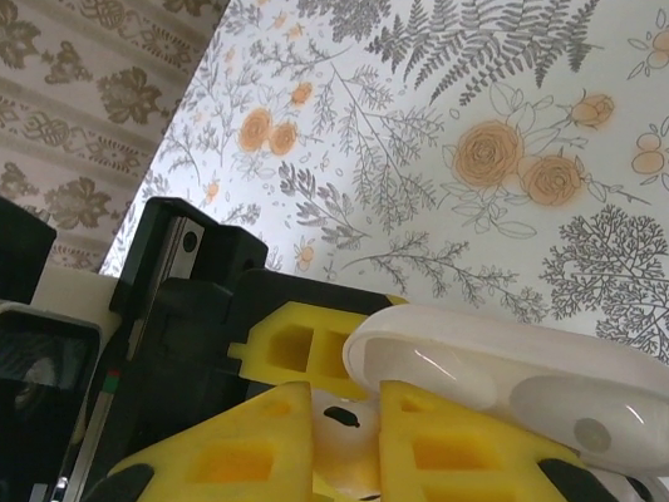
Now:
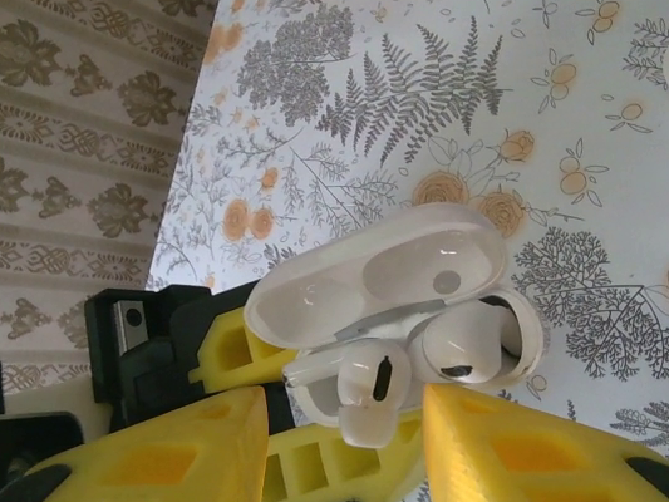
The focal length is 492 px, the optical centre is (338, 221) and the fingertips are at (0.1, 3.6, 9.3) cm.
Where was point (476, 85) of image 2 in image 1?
[561, 36]
